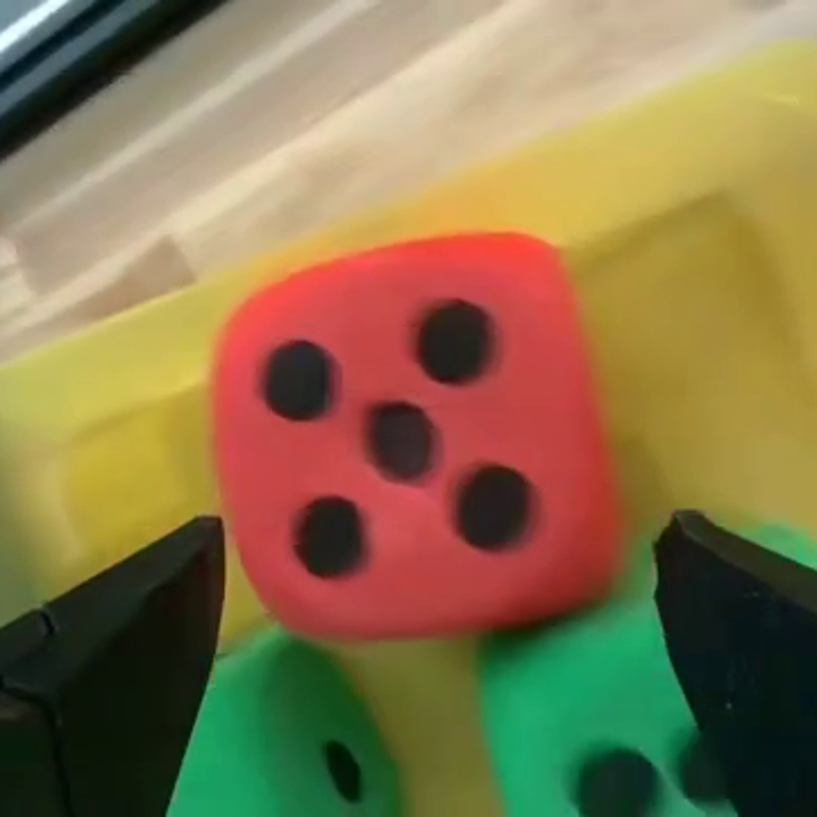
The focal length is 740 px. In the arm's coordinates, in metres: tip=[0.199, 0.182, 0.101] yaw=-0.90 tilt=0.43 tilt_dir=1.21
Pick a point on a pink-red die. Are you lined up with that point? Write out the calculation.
Pink-red die: at (407, 432)
Going straight down, the gripper lands at: (462, 515)
Gap right in the picture ≈ -0.011 m
Gap up in the picture ≈ 0.017 m
Picture right, in the arm's axes = (cos(yaw), sin(yaw)) = (cos(-0.90), sin(-0.90)) = (0.622, -0.783)
Picture up, in the arm's axes = (-sin(yaw), cos(yaw)) = (0.783, 0.622)
Move = gap right × picture right + gap up × picture up = -0.011 × (0.622, -0.783) + 0.017 × (0.783, 0.622) = (0.006, 0.019) m
Goal = tip + move = (0.199, 0.182) + (0.006, 0.019) = (0.205, 0.201) m
Length of the move = √(0.006² + 0.019²) = 0.01992 m
Lined up (within 0.02 m)? 0.01992 < 0.02, so yes
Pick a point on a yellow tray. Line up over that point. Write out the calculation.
Yellow tray: at (770, 298)
Going straight down, the gripper lands at: (462, 515)
Gap right in the picture ≈ 0.078 m
Gap up in the picture ≈ 0.053 m
Picture right, in the arm's axes = (cos(yaw), sin(yaw)) = (cos(-0.90), sin(-0.90)) = (0.622, -0.783)
Picture up, in the arm's axes = (-sin(yaw), cos(yaw)) = (0.783, 0.622)
Move = gap right × picture right + gap up × picture up = 0.078 × (0.622, -0.783) + 0.053 × (0.783, 0.622) = (0.090, -0.028) m
Goal = tip + move = (0.199, 0.182) + (0.090, -0.028) = (0.289, 0.154) m
Length of the move = √(0.090² + (-0.028)²) = 0.094 m
Lined up to begin with (within 0.02 m)? 0.094 ≥ 0.02, so no
